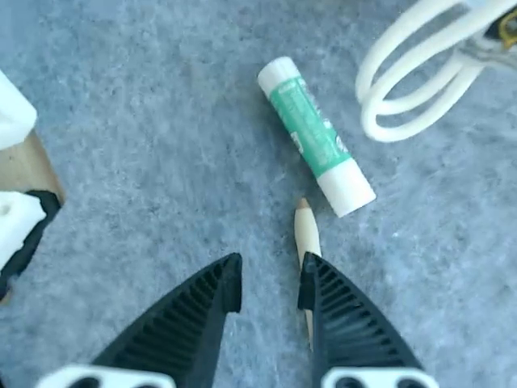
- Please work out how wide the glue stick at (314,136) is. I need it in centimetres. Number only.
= 1.9
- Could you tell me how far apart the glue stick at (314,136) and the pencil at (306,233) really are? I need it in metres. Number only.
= 0.045
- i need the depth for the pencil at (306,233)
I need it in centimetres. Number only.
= 16.7
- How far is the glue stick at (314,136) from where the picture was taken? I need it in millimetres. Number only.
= 166
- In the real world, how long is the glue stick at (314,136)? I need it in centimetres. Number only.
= 8.0
